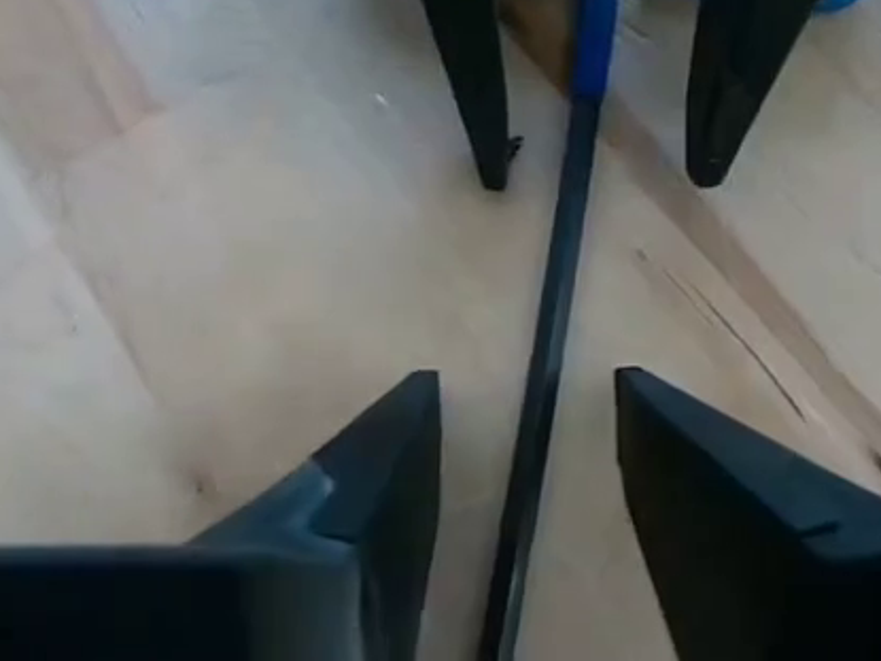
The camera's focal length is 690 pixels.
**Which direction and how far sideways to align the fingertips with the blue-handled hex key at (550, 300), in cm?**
0.4 right

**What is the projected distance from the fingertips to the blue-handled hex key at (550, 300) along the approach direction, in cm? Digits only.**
1.3

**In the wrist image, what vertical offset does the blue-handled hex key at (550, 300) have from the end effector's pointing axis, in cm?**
1.1 up

